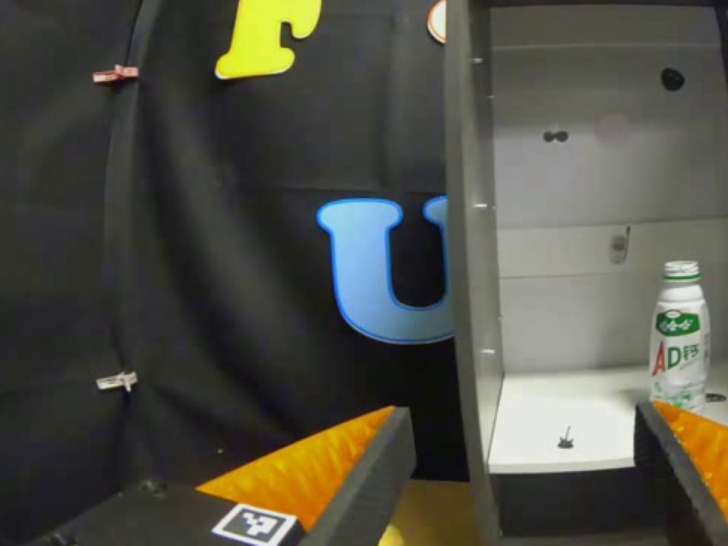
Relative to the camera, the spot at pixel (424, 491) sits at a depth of 893 millimetres.
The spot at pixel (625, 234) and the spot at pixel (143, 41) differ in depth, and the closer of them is the spot at pixel (625, 234).
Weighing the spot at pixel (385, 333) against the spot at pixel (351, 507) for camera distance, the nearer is the spot at pixel (351, 507).
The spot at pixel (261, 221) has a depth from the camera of 925 millimetres.
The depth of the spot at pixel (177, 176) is 925 millimetres.
